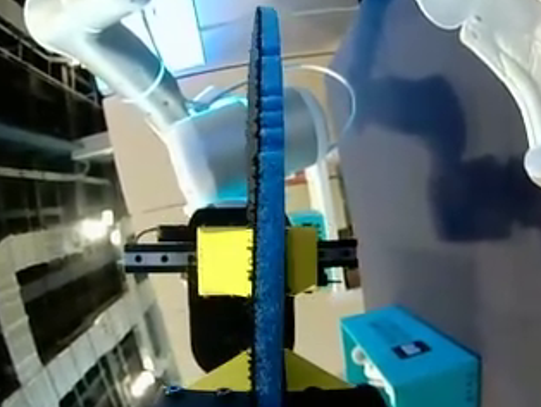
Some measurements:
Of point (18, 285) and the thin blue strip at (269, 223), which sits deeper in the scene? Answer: Point (18, 285) is the more distant one.
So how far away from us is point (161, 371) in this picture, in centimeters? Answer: Depth: 722.3 centimeters.
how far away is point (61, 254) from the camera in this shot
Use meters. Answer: Point (61, 254) sits about 5.525 meters away.
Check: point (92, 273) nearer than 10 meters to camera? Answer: Yes.
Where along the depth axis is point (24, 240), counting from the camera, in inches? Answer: Somewhere near 185.5 inches.
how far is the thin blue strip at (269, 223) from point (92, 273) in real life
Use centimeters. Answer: I'd say 722.1 centimeters.
